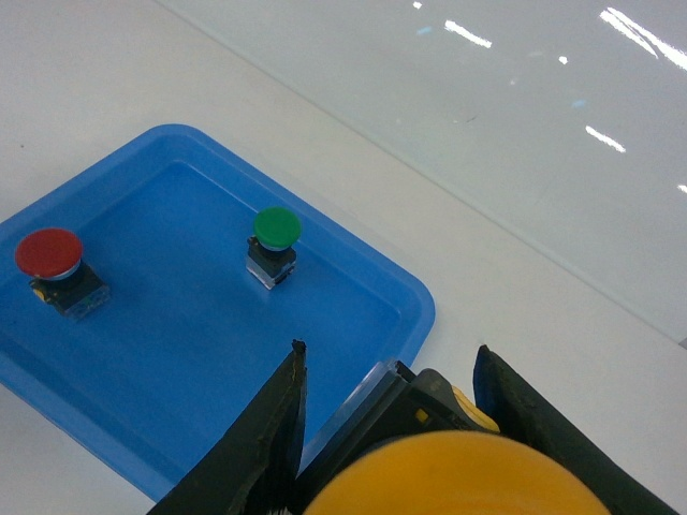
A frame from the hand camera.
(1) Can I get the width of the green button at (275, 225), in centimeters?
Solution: About 3.6 centimeters.
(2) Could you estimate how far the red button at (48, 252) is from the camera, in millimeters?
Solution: Its depth is about 280 millimeters.
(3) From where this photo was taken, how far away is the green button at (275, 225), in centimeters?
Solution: About 33.3 centimeters.
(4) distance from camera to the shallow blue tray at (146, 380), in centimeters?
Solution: About 32.0 centimeters from the camera.
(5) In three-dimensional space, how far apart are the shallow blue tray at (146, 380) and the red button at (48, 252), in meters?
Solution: Around 0.112 meters, point to point.
